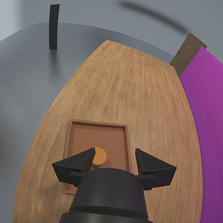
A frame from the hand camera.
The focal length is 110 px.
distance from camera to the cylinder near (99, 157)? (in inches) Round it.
9

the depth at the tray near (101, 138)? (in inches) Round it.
11

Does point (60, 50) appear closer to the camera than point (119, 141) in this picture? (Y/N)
N

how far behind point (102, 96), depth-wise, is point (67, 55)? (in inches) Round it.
50

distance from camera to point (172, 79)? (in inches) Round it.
24

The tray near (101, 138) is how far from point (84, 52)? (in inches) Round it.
79

